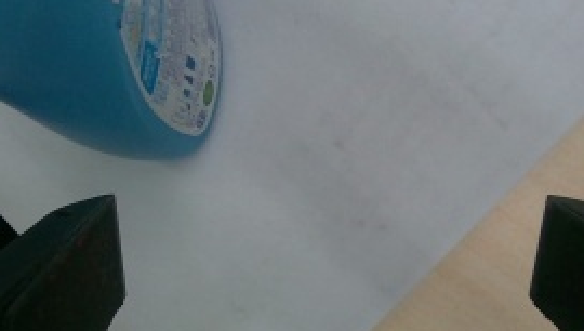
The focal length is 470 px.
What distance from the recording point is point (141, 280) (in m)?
0.22

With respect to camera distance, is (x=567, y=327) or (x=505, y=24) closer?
(x=567, y=327)

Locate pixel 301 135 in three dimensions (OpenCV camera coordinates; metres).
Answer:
(0.004, -0.014, 0.217)

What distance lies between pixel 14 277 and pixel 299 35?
179mm

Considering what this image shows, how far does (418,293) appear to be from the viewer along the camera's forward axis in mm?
220

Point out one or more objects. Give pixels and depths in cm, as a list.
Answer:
- bottle [42,27]: 10.3 cm

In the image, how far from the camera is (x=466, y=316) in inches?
8.54

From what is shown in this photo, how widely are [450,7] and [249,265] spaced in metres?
0.15

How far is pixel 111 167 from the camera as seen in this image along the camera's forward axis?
226 mm

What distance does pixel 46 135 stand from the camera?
9.11 inches

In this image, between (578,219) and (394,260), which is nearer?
(578,219)

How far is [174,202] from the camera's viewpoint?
0.725ft

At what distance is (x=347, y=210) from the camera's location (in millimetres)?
211

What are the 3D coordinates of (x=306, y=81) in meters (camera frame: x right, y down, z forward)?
(0.006, -0.039, 0.218)

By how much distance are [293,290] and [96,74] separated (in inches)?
5.10

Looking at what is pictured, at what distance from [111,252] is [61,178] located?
0.16m

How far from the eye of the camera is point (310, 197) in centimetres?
21.4
